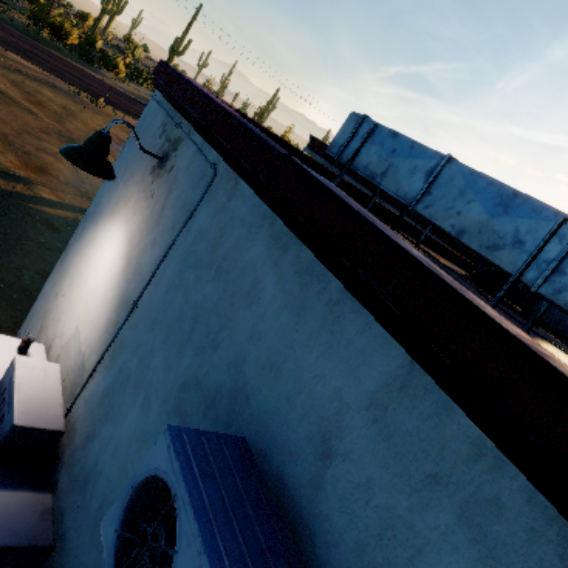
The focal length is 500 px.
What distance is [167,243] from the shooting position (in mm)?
3437

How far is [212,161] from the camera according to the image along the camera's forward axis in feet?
10.9

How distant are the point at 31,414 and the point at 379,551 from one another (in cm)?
281

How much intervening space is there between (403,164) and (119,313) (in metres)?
2.30

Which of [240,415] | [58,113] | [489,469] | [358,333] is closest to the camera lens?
[489,469]

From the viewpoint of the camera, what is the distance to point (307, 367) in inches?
80.9

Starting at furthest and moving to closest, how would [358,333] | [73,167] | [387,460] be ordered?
[73,167] → [358,333] → [387,460]

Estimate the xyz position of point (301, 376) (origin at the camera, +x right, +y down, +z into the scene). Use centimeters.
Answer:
(7, 37, 207)

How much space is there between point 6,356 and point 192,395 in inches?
98.4

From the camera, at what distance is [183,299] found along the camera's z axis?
9.89 ft

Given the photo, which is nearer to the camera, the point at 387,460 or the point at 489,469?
the point at 489,469

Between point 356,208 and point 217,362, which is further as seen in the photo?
point 217,362

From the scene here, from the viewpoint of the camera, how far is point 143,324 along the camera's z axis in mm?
3316

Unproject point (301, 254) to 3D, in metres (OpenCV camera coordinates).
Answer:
(0.08, -0.14, 2.31)

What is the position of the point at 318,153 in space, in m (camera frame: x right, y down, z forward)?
(1.49, -5.75, 21.38)

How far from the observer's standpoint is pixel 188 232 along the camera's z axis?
3.26 meters

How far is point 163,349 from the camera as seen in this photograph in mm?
3003

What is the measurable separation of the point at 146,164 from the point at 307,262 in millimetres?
2613

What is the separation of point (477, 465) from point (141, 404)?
2.09 metres

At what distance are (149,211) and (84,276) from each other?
1.13 m

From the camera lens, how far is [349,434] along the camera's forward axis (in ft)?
5.91

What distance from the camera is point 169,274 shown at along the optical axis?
326 centimetres

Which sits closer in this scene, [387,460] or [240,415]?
[387,460]
